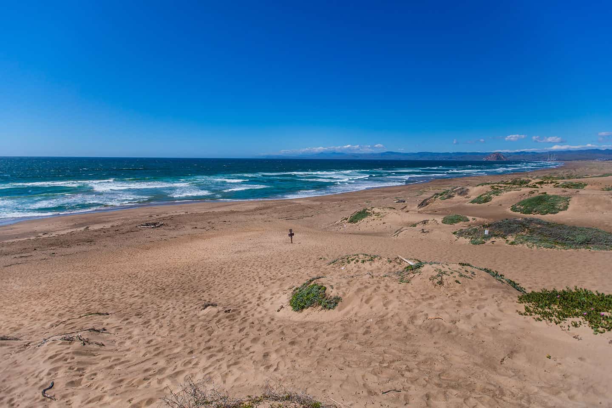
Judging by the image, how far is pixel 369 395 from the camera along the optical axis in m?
3.98

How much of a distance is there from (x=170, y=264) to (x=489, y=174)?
87.2 metres

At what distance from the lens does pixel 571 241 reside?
39.0 feet

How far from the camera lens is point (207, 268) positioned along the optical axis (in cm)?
1243

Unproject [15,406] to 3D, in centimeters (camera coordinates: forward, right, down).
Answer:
(422, -428, 299)

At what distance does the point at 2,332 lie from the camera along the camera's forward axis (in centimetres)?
726

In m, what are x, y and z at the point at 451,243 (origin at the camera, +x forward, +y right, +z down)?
(14.09, 7.14, 1.93)

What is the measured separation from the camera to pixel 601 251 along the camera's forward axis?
35.3ft

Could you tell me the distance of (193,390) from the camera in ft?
14.1

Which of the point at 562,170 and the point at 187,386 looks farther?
the point at 562,170

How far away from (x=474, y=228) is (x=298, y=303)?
1174 centimetres

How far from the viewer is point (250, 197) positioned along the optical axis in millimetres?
40094

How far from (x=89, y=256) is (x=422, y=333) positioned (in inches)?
684

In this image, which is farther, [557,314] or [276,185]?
[276,185]

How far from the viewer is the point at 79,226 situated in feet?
75.7

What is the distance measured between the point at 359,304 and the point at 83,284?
10886 mm

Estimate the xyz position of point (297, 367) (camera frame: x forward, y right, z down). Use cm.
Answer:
(490, -14, 281)

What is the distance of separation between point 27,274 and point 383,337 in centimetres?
1578

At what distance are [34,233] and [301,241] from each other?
1993 cm

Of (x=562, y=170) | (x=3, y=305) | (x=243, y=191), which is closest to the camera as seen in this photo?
(x=3, y=305)

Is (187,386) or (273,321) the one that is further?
(273,321)

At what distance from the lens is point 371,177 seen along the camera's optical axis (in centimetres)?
7419

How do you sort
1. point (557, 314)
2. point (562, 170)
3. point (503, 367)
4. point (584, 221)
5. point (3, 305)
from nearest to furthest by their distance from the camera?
point (503, 367) → point (557, 314) → point (3, 305) → point (584, 221) → point (562, 170)
